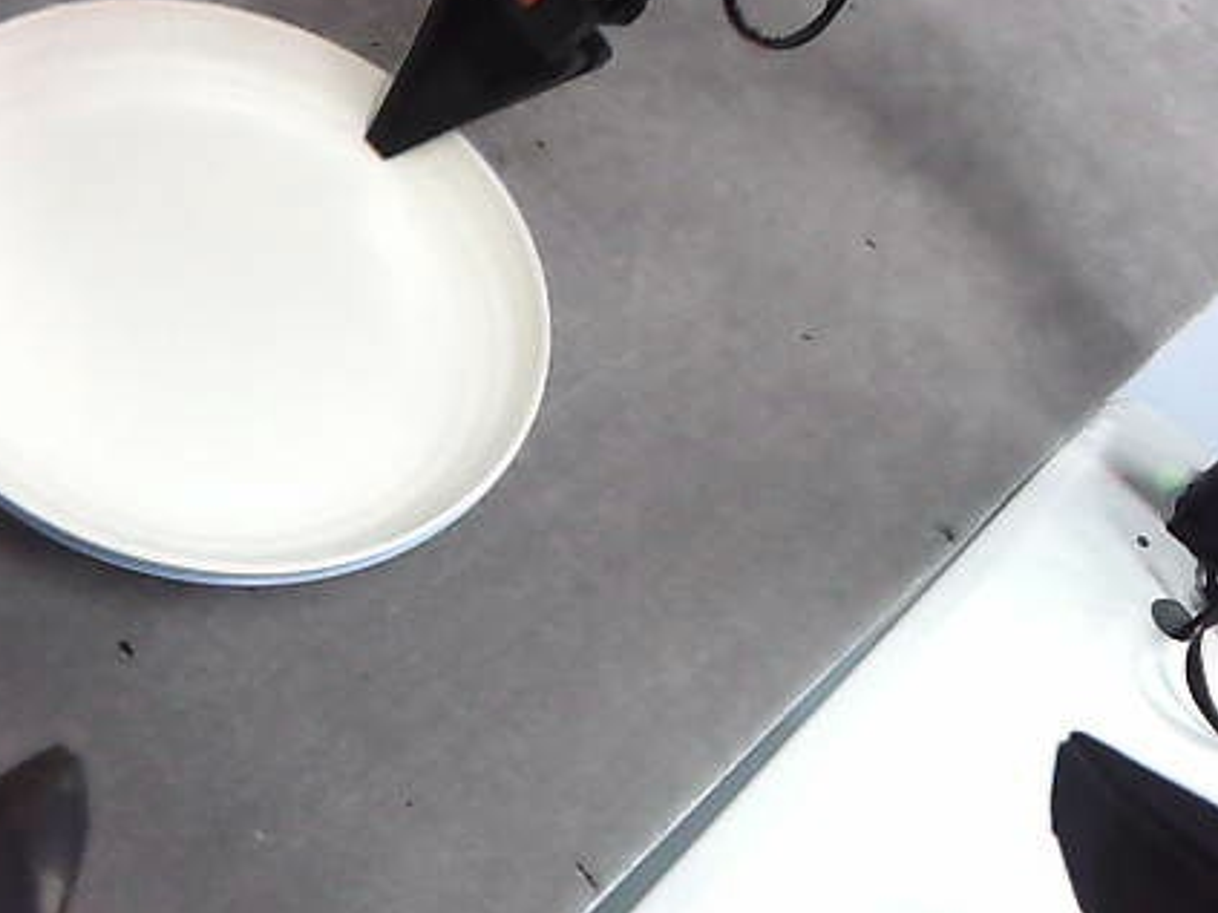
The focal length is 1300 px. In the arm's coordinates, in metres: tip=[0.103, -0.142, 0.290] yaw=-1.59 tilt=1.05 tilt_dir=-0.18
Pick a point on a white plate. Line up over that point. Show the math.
White plate: at (191, 292)
Spot straight below the gripper: below the picture
Offset right in the picture ≈ -0.075 m
Offset up in the picture ≈ 0.274 m
Picture right, in the arm's axes = (cos(yaw), sin(yaw)) = (cos(-1.59), sin(-1.59)) = (-0.019, -1.000)
Picture up, in the arm's axes = (-sin(yaw), cos(yaw)) = (1.000, -0.019)
Move = offset right * picture right + offset up * picture up = -0.075 * (-0.019, -1.000) + 0.274 * (1.000, -0.019) = (0.275, 0.070) m
New position = tip + move = (0.103, -0.142) + (0.275, 0.070) = (0.378, -0.072) m
Distance to move = sqrt(0.275^2 + 0.070^2) = 0.284 m
Lined up to begin with (within 0.02 m)? 0.284 >= 0.02, so no
